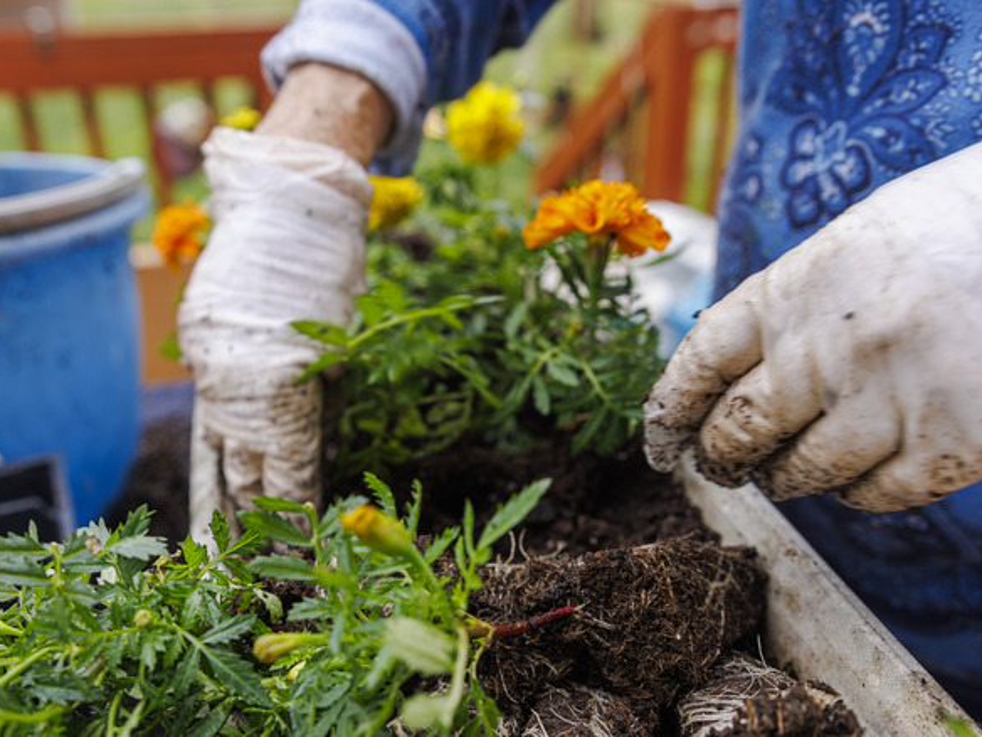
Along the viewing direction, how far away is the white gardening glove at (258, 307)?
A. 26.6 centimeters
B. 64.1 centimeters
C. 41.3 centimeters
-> C
